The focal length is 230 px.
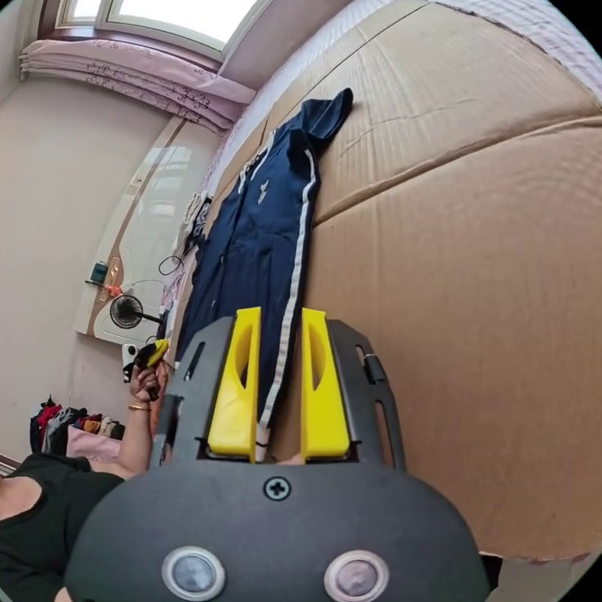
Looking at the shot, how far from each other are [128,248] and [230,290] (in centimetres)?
166.6

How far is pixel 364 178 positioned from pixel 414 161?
70 millimetres

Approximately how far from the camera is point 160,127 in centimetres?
177.7

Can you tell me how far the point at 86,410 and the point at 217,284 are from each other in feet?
6.17

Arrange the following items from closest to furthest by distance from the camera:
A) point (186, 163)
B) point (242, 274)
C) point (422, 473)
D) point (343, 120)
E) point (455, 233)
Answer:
point (422, 473) < point (455, 233) < point (343, 120) < point (242, 274) < point (186, 163)

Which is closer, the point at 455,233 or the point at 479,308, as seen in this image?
the point at 479,308

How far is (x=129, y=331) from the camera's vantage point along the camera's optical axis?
142.0 cm

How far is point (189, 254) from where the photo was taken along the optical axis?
4.493 feet

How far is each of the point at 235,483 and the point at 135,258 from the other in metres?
2.02

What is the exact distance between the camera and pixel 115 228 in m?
1.49

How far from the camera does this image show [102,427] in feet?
3.64

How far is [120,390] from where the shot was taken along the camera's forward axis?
142.2 cm

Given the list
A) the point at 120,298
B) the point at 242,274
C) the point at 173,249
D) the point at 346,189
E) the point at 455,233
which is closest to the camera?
the point at 455,233

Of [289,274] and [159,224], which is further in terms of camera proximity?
[159,224]

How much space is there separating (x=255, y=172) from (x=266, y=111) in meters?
0.84

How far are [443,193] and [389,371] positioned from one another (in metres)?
0.16

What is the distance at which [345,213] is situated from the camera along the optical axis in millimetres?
269

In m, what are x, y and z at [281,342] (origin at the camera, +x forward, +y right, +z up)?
(0.269, -0.023, -0.048)

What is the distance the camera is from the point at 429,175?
0.18 m

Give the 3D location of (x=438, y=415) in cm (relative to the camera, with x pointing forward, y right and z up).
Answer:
(13.3, 9.8, -7.7)

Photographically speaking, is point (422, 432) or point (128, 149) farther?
point (128, 149)

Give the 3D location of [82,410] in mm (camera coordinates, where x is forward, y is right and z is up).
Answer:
(1137, -1700, -845)

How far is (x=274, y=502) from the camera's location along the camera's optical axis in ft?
0.13
